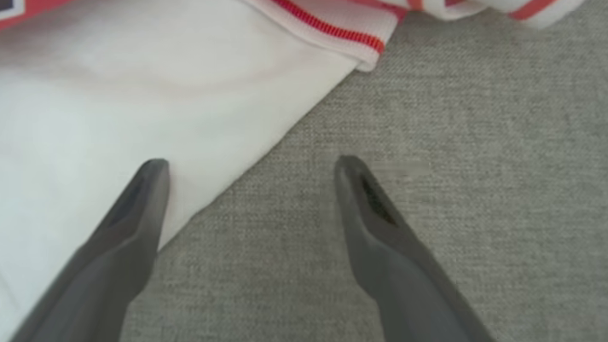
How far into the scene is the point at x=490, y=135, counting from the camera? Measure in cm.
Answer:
11.1 centimetres.
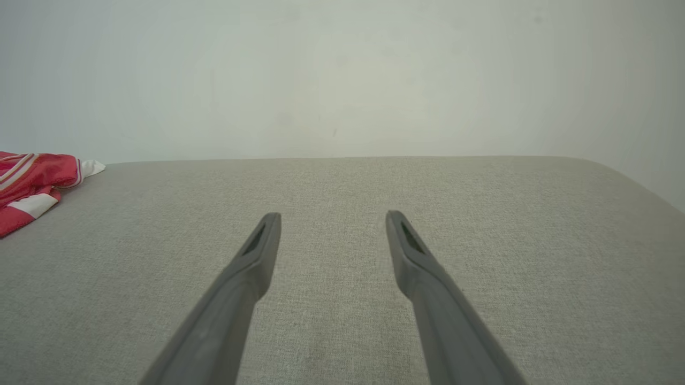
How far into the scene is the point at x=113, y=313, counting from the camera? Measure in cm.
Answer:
21.6 centimetres.
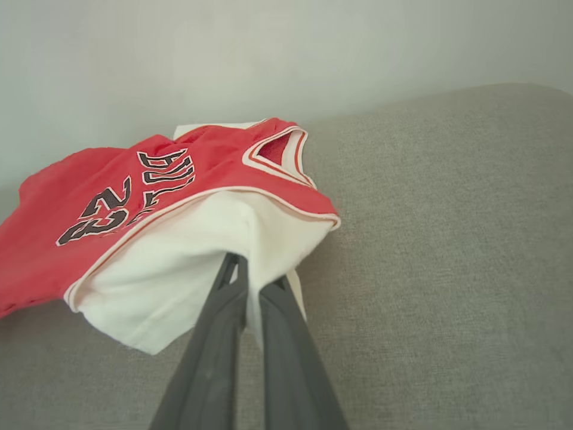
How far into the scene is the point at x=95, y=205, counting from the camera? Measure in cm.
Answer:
30.2 centimetres.
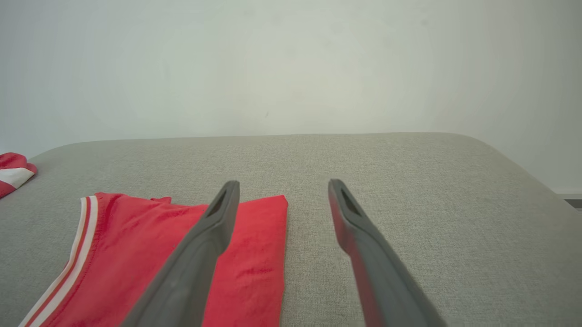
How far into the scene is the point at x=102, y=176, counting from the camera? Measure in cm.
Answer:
36.3 centimetres.
